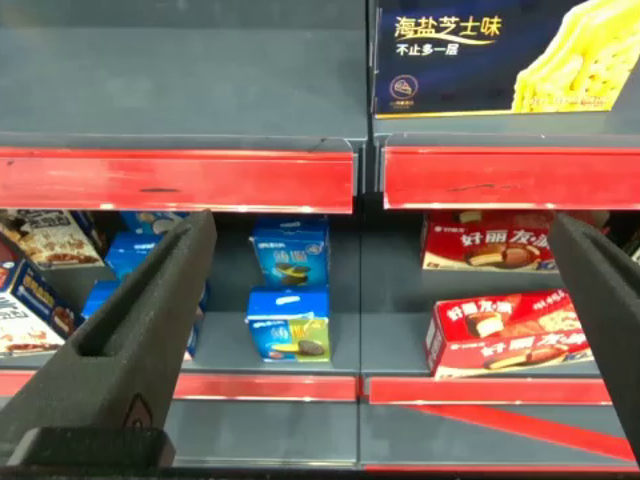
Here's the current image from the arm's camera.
The scene depth at the spot at (346, 176) is 275 mm.
The direct distance between the spot at (210, 370) and the spot at (346, 176) works out to 406 mm.
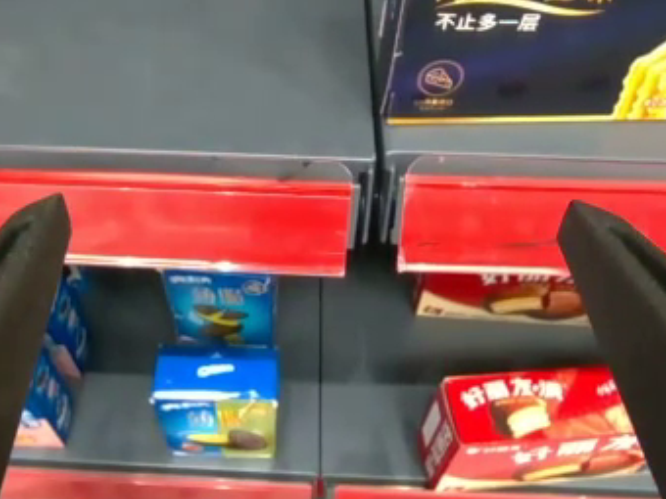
The scene depth at the spot at (96, 370) is 591 mm.
The direct distance between the spot at (349, 42) and the spot at (314, 253) works out to 98 mm.
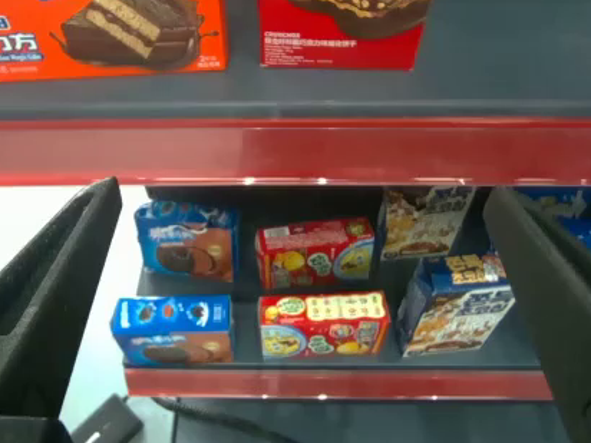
The scene depth at the spot at (244, 430) is 914 mm.
The direct distance between the spot at (433, 29) and the spot at (277, 72) works out to 122 mm.
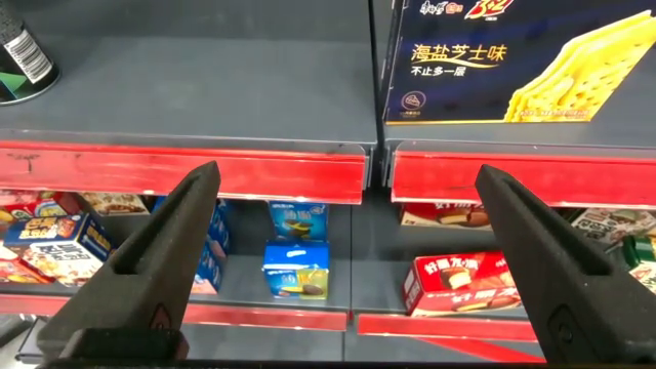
The scene depth at the spot at (513, 162) is 237 mm.
The direct distance between the spot at (221, 152) and the spot at (246, 155) works out to 18 mm.
